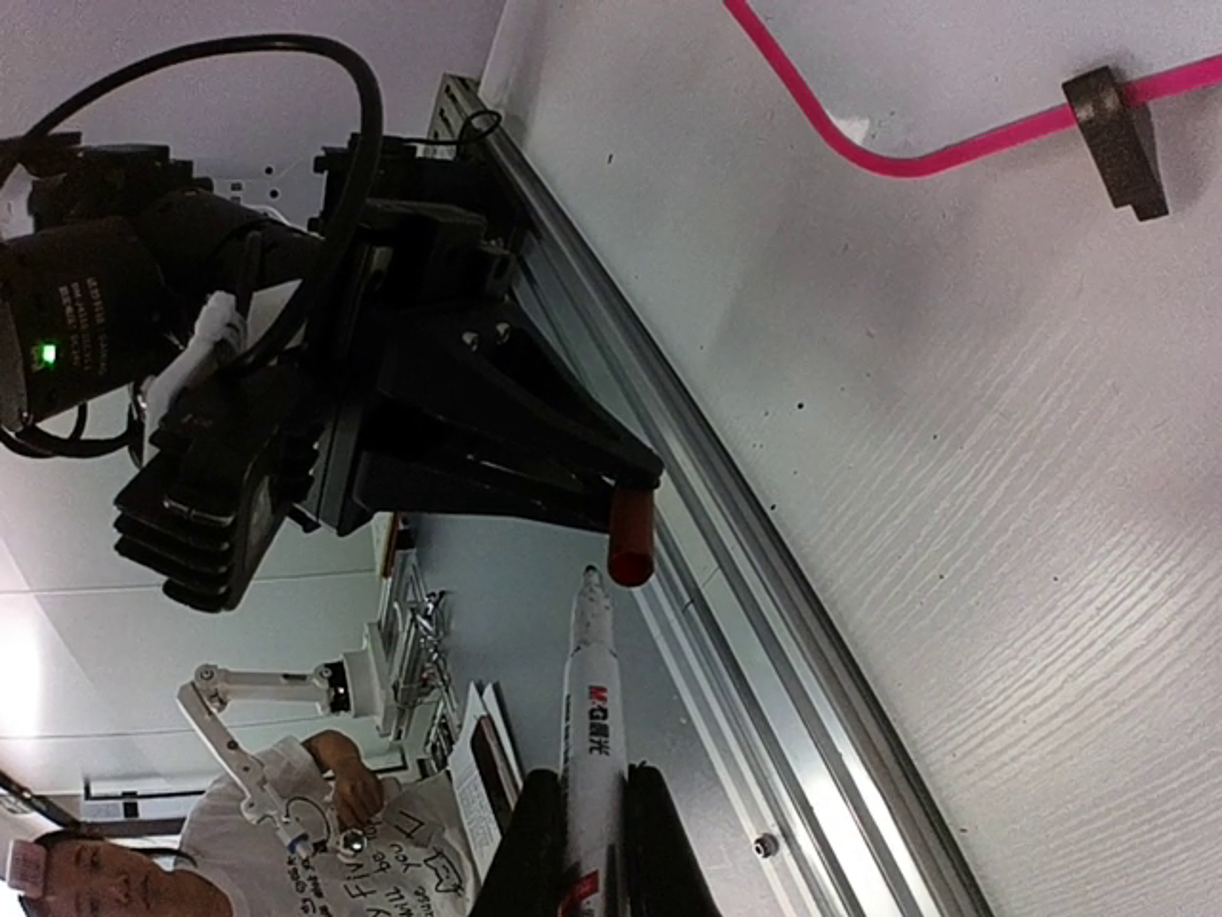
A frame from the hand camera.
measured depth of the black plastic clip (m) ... 0.100
